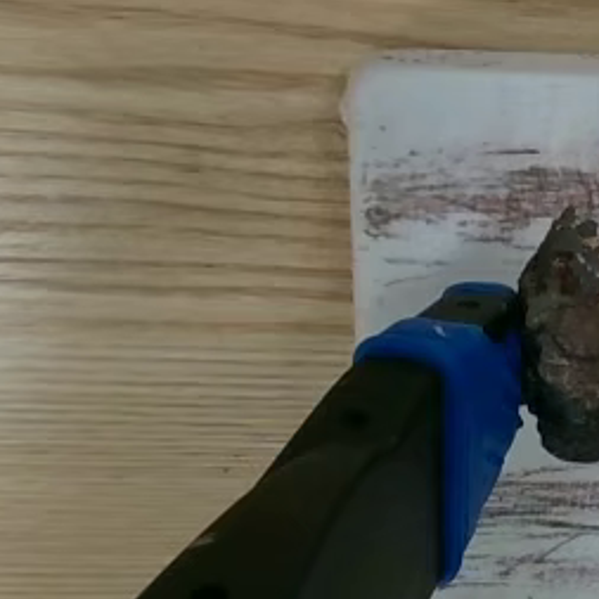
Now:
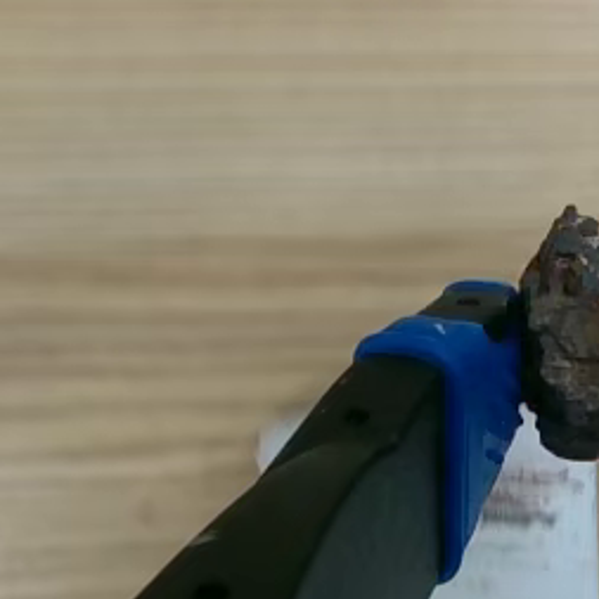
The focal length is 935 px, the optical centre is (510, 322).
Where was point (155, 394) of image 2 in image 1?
out of view
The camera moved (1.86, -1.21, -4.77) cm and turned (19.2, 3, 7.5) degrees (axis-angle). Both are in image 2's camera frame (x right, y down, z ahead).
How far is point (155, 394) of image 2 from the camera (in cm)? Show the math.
In image 1: out of view, so can't triangulate
Depth: about 17.3 cm
